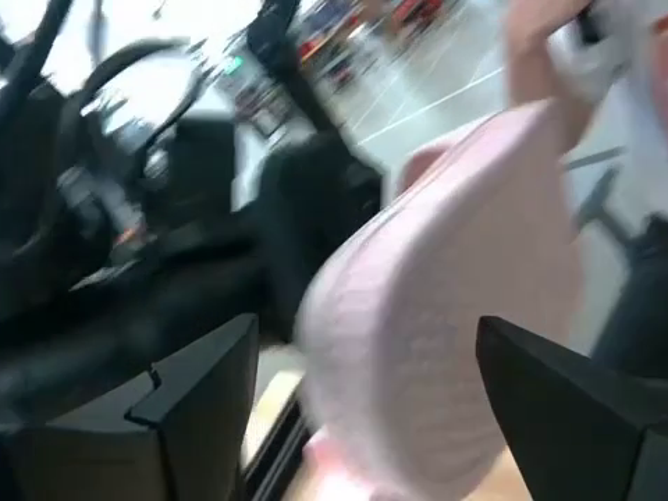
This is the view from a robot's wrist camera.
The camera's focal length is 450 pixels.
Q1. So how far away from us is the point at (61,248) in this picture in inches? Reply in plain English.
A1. The camera is separated from the point at (61,248) by 5.4 inches.

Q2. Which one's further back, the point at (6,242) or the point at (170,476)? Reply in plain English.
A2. In this photo, of the point at (6,242) and the point at (170,476), the more distant one is the point at (6,242).

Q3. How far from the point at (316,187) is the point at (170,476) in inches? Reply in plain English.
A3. Between the point at (170,476) and the point at (316,187), the distance is 3.4 inches.

